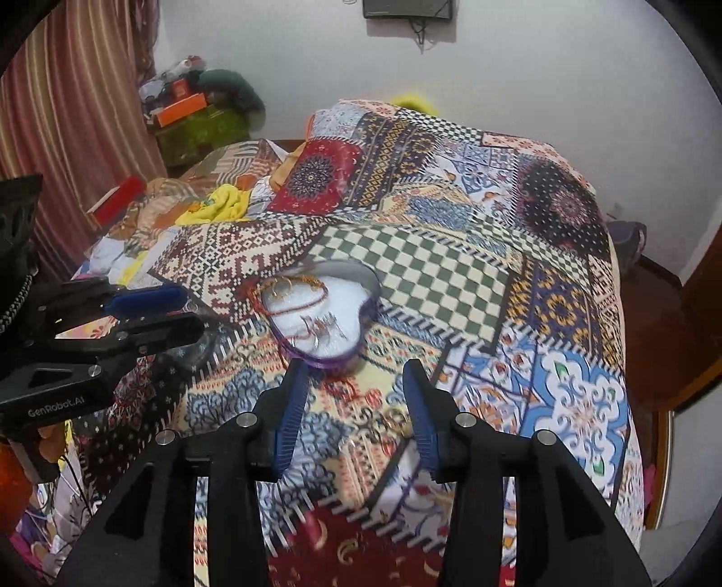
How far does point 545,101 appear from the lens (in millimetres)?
778

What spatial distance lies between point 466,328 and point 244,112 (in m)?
1.785

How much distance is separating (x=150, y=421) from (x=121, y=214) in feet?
3.228

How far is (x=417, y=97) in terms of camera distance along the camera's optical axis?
105.2 cm

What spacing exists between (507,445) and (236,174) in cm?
104.8

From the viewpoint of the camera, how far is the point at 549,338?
0.219 m

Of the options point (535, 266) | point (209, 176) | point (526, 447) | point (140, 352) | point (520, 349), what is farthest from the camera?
point (209, 176)

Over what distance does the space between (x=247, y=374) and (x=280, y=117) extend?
1.684m

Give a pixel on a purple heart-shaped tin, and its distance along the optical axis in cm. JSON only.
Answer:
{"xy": [323, 363], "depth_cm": 18.5}

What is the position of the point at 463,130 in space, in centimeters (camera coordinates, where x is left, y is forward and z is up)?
(-29.8, 60.8, 45.2)

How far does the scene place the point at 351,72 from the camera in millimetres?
1051

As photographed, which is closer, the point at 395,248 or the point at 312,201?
the point at 395,248

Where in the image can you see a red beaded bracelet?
[297,307]

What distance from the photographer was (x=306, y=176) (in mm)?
562

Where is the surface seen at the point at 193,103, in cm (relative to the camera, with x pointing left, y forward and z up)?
(82.9, 101.1, 102.0)

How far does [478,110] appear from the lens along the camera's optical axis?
38.58 inches

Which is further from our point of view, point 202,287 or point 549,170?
point 549,170

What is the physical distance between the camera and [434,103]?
41.10 inches

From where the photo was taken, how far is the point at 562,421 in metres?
0.165
